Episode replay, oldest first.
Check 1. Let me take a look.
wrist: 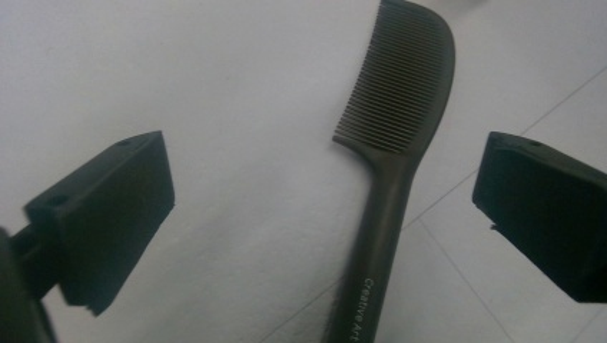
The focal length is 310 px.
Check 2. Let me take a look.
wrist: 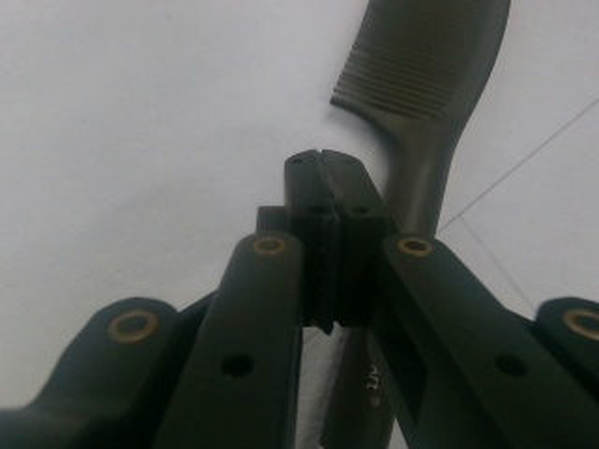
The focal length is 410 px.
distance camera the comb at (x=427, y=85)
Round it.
14 centimeters.
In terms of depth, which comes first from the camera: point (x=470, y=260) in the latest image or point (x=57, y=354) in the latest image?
Point (x=57, y=354) in the latest image.
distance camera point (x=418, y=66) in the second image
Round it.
14 centimeters.
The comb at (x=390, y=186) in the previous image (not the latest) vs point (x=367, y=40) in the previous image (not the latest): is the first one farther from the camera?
No.
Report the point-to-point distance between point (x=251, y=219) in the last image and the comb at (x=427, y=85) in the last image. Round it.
8 centimeters.
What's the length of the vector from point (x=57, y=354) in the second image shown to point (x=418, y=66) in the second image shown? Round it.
15 centimeters.
